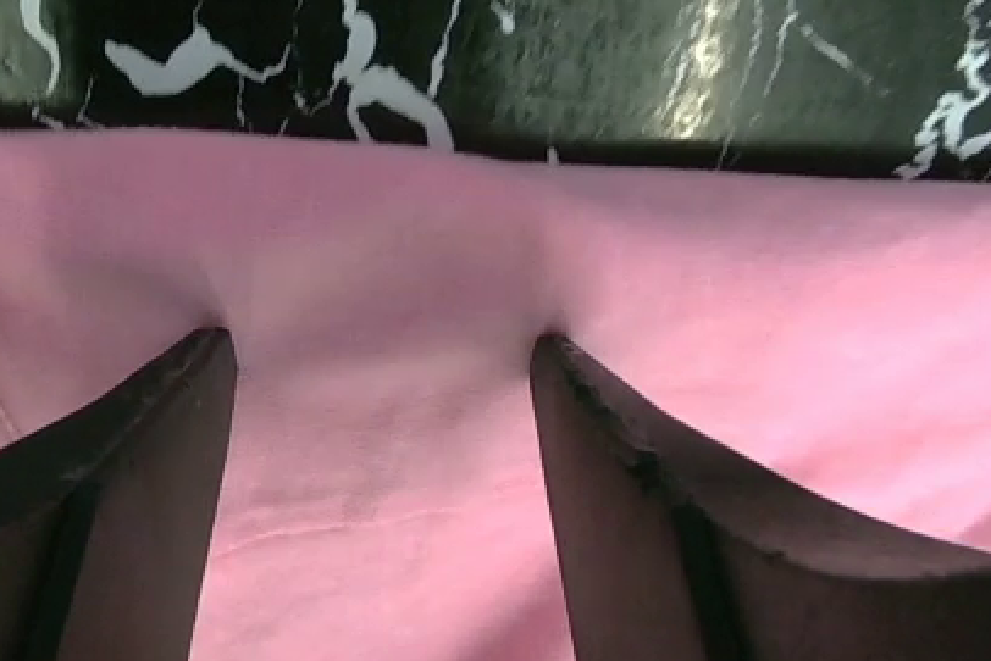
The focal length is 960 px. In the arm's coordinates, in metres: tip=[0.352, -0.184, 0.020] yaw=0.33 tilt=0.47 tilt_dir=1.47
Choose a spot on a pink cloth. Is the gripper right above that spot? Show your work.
Pink cloth: at (938, 354)
Spot straight below the gripper: (374, 350)
Gap right in the image ≈ 0.103 m
Gap up in the image ≈ -0.008 m
Image right, in the arm's axes = (cos(yaw), sin(yaw)) = (cos(0.33), sin(0.33)) = (0.946, 0.324)
Image up, in the arm's axes = (-sin(yaw), cos(yaw)) = (-0.324, 0.946)
Move = gap right × image right + gap up × image up = 0.103 × (0.946, 0.324) + (-0.008) × (-0.324, 0.946) = (0.100, 0.026) m
Goal = tip + move = (0.352, -0.184) + (0.100, 0.026) = (0.452, -0.158) m
Distance to move = √(0.100² + 0.026²) = 0.103 m
Lined up (within 0.02 m)? 0.103 ≥ 0.02, so no
